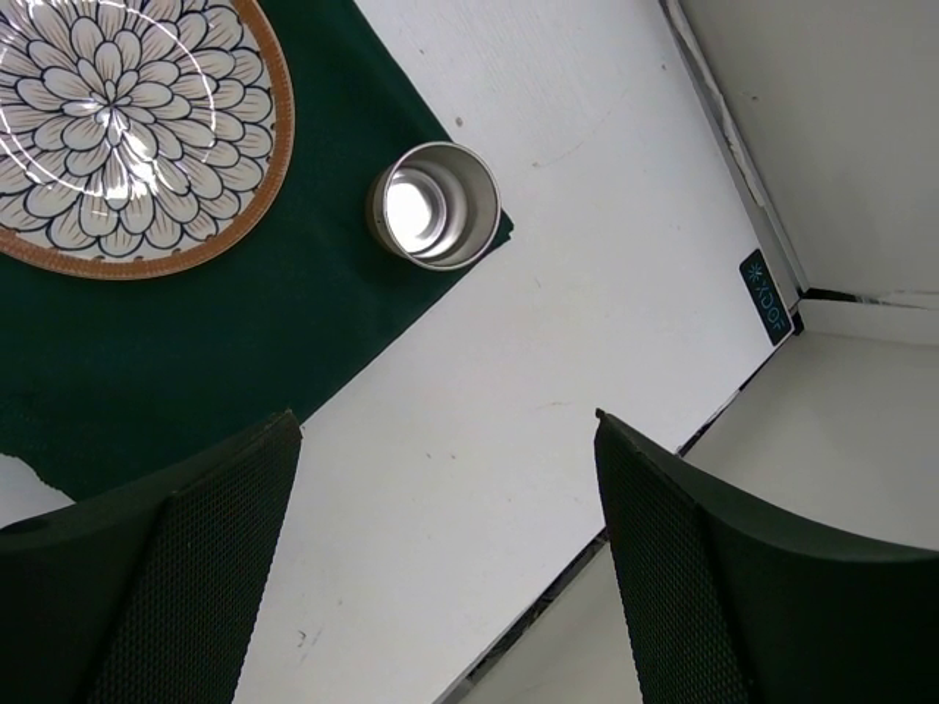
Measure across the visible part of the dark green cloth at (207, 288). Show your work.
Actual span ~ 35.8 cm
Edges: (29, 462), (413, 89)
Apparent span = sqrt((413 - 29)**2 + (462 - 89)**2) = 535 px
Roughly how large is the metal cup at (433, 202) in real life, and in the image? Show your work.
Actual span ~ 8.1 cm
Edges: (381, 176), (495, 233)
Apparent span = sqrt((495 - 381)**2 + (233 - 176)**2) = 127 px
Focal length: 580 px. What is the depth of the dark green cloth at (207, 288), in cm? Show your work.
Distance from the camera = focal length * actual span / apparent span = 580 * 35.8 / 535 = 38.8 cm
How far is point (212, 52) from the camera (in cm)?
35.3
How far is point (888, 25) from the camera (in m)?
0.41
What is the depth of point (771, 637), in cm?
6.3
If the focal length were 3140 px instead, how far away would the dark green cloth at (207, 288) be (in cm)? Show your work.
Distance from the camera = focal length * actual span / apparent span = 3140 * 35.8 / 535 = 210.1 cm
